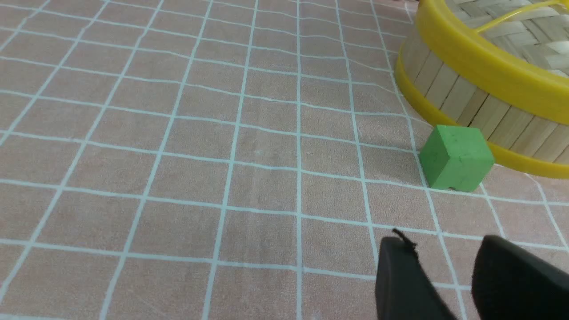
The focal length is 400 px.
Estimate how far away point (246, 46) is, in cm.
40.9
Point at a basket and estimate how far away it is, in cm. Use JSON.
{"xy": [458, 96], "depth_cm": 32.1}
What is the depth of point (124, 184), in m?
0.258
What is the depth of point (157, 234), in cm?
23.5
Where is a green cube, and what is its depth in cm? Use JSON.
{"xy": [455, 158], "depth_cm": 27.7}
